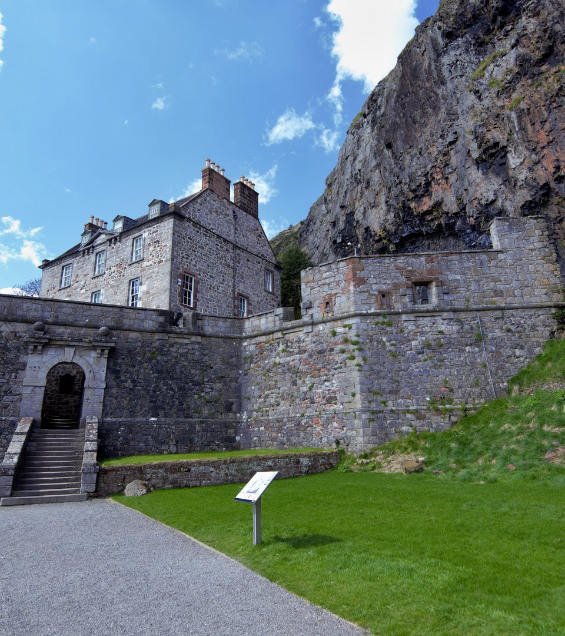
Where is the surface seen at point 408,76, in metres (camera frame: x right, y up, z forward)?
(7.05, 13.56, 25.97)

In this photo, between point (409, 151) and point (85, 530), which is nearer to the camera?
point (85, 530)

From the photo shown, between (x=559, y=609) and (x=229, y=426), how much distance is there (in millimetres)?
13826

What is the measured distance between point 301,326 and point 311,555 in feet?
36.2

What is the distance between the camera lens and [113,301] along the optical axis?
24.9 meters

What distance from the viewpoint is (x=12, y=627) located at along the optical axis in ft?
13.1

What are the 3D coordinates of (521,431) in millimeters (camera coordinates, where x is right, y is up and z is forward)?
(5729, -2713, 11078)

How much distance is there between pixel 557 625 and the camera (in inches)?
142

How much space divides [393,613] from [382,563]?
1.07 meters

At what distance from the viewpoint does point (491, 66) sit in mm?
21047

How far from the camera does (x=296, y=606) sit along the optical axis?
4.34 metres

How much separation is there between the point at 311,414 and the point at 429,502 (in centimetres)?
736

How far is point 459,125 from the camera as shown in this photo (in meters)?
22.0

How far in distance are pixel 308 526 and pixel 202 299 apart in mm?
18312

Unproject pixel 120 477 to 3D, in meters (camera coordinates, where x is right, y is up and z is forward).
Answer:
(-4.01, -3.95, 11.48)

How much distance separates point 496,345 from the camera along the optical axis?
568 inches

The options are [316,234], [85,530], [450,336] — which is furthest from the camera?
[316,234]

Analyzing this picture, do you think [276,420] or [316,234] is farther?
[316,234]

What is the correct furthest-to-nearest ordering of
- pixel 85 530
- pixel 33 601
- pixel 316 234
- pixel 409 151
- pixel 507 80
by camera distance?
pixel 316 234, pixel 409 151, pixel 507 80, pixel 85 530, pixel 33 601

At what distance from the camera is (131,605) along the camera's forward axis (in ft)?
14.7

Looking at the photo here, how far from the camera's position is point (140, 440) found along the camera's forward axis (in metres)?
15.4

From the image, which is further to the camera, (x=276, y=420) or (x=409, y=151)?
(x=409, y=151)

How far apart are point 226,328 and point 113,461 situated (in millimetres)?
6865
